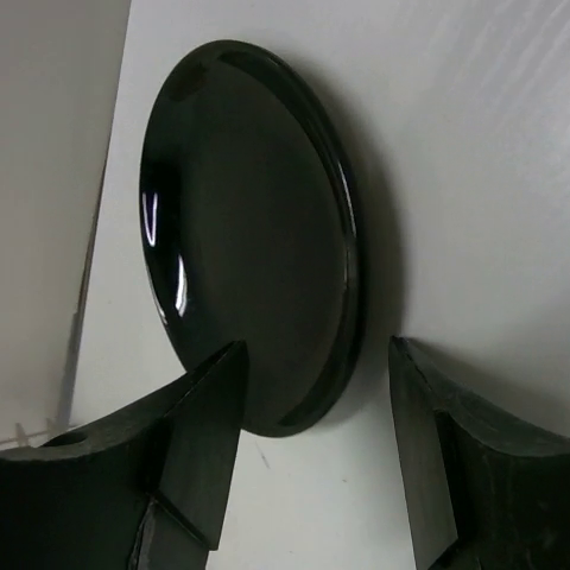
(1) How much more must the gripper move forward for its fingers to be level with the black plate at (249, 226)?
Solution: Around 5.8 cm
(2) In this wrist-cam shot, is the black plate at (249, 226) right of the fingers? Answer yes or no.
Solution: No
